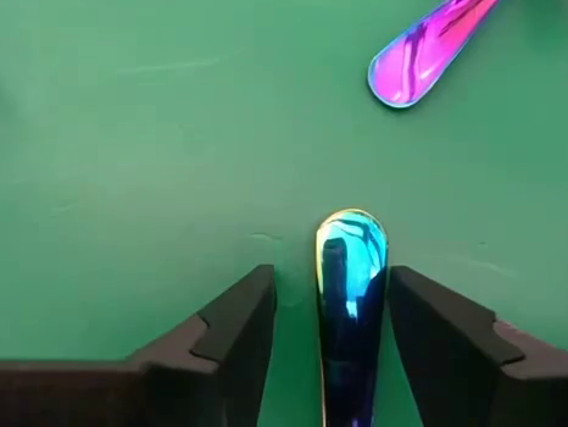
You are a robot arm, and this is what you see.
If a hand at the photo's centre retreats from the slim pink-purple iridescent handle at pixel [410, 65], does it go right or left?
Answer: Left.
If you stood in front of the camera facing into its lens, which hand would be on the side of the slim pink-purple iridescent handle: right or left?
Answer: Left.
